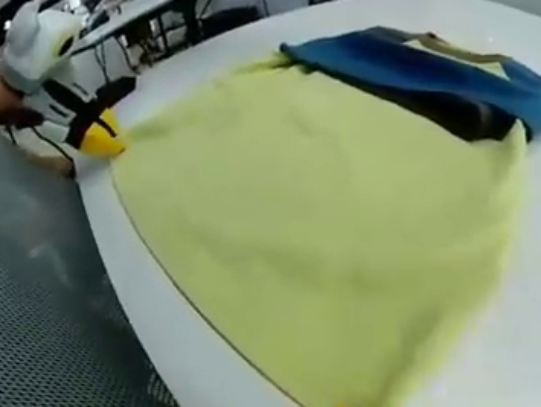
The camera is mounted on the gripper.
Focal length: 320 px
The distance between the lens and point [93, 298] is 0.19 metres.
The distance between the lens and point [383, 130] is 0.23 metres.
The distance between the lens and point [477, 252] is 0.13 metres.
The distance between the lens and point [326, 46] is 0.37 metres.
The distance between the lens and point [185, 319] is 0.16 metres.
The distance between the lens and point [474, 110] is 0.20 metres.
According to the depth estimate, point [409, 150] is 0.20 metres from the camera.
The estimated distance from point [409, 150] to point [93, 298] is 0.24 metres.
